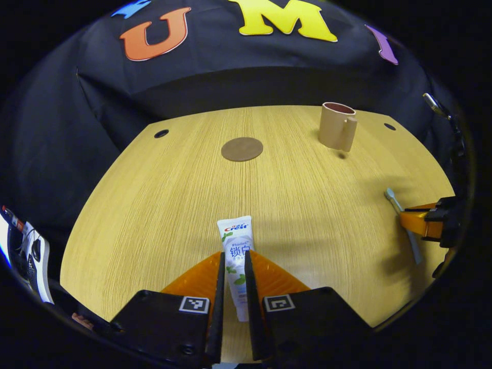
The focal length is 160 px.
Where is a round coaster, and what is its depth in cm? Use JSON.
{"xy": [242, 149], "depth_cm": 35.3}
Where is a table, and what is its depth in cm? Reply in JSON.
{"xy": [154, 205], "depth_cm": 28.2}
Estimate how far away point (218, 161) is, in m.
0.34
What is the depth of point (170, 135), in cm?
46.6
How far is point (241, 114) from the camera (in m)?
0.49
